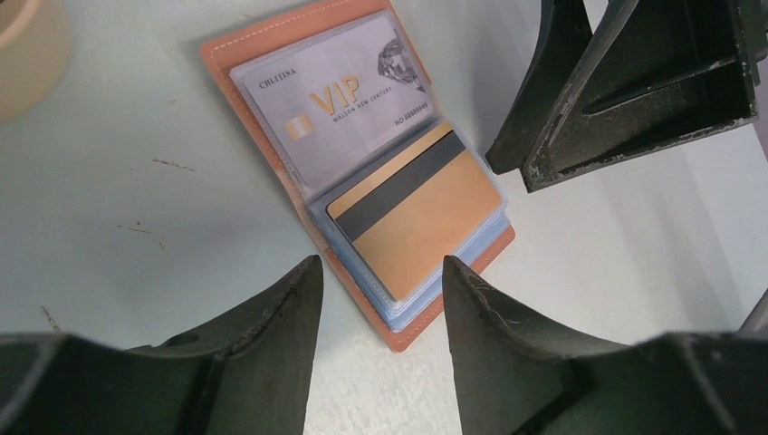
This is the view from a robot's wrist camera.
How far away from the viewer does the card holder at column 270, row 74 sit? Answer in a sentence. The card holder at column 270, row 74 lies at roughly 16.2 centimetres from the camera.
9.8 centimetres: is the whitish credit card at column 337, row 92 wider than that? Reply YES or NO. NO
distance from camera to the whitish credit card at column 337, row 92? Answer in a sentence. The distance from the camera to the whitish credit card at column 337, row 92 is 17.8 centimetres.
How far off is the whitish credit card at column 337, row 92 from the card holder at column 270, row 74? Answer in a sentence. Between the card holder at column 270, row 74 and the whitish credit card at column 337, row 92, the distance is 3.1 centimetres.
